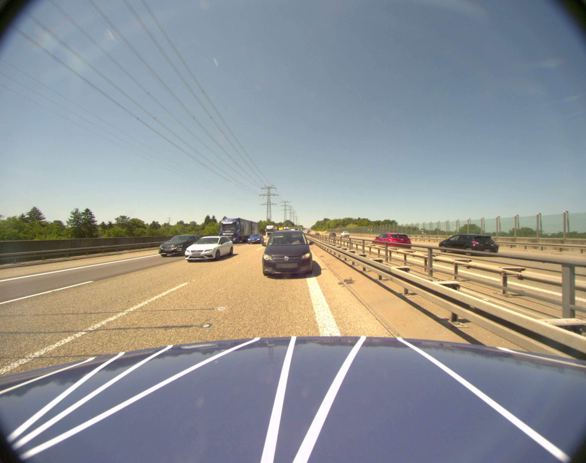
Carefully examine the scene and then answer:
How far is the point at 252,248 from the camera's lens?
2107 cm

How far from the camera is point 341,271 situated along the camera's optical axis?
26.2ft

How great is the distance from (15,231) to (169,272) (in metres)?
112

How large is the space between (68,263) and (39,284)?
7.67 m

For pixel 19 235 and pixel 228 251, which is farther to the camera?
pixel 19 235

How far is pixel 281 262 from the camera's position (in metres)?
6.66

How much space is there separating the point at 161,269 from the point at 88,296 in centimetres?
435

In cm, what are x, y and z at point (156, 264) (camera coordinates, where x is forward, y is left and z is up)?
(1201, 802, -177)

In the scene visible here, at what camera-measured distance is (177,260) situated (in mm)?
13627

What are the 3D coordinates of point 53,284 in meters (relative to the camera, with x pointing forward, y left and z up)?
(7.55, 8.83, -1.84)

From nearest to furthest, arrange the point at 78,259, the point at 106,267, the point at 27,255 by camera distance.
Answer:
the point at 106,267 < the point at 27,255 < the point at 78,259

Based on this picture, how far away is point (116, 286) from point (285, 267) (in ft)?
19.1

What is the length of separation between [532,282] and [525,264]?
1027 centimetres

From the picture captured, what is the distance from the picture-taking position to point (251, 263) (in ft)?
37.4

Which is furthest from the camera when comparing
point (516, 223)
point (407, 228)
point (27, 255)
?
point (407, 228)

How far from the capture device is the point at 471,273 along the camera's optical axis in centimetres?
509

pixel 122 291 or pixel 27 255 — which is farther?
pixel 27 255

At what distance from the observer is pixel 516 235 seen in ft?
72.3

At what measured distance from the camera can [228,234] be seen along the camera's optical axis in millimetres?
29771

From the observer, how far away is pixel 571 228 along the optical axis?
706 inches

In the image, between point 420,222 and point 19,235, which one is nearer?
point 420,222

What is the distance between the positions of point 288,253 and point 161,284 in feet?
14.6

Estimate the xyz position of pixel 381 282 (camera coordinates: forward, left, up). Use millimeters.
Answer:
(4556, -1933, -1081)
